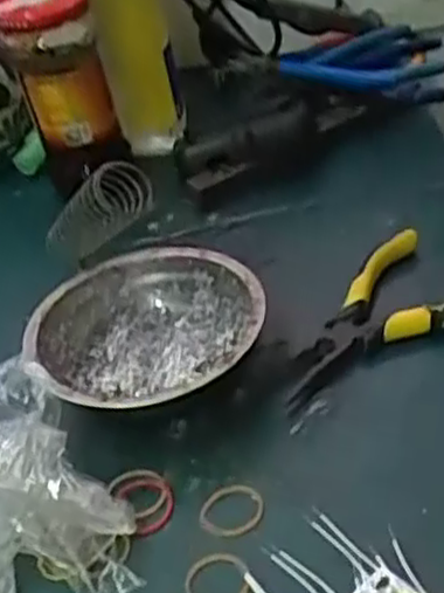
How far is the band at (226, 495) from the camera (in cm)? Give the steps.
Endpoints: (199, 511), (264, 511)
Actual size ≈ 3.1 cm
Size in pixels = 264 − 199 = 65 px
Focal length ≈ 820 px
Distance = focal length × actual size / size in pixels = 820 × 3.1 / 65 = 39.1 cm
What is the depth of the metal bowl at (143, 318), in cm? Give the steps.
Endpoints: (26, 369), (262, 284)
Actual size ≈ 14.0 cm
Size in pixels = √((262 − 26)² + (369 − 284)²) = 251 px
Distance = focal length × actual size / size in pixels = 820 × 14.0 / 251 = 45.7 cm
